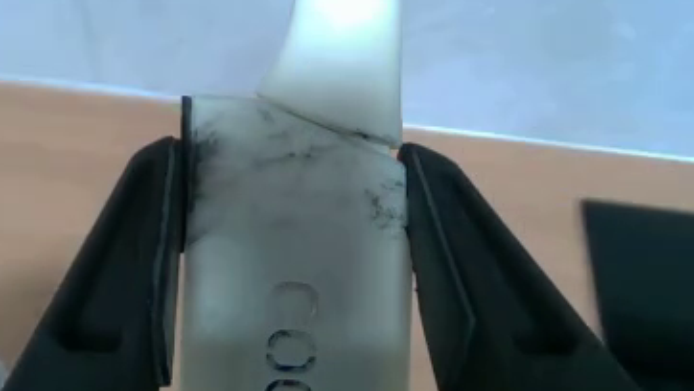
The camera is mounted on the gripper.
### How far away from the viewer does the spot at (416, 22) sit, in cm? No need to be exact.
50

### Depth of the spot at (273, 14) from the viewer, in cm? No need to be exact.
51

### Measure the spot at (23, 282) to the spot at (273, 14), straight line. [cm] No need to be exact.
31

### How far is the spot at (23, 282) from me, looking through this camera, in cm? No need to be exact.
49

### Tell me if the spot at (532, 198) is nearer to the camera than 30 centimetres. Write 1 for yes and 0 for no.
0

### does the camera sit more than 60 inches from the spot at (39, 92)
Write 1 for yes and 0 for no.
0

